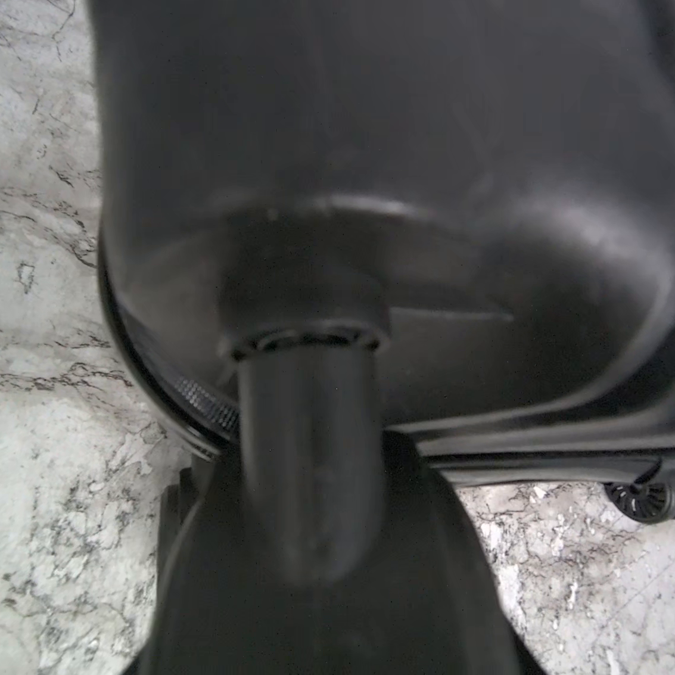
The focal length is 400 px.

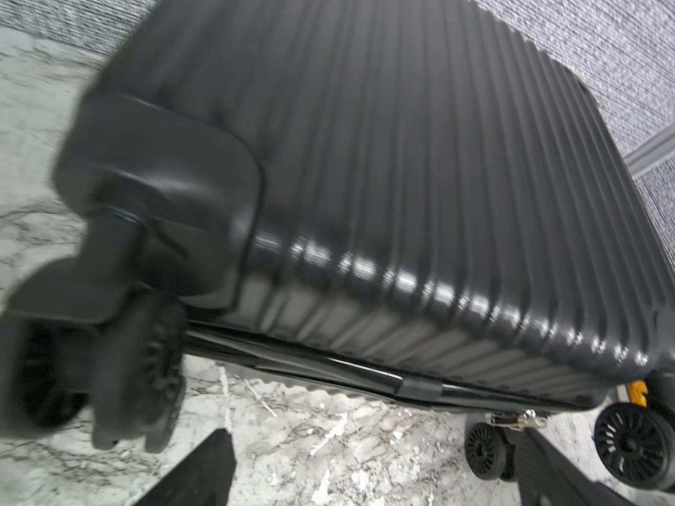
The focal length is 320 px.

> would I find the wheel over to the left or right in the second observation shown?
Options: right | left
right
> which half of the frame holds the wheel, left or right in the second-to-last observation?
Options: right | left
right
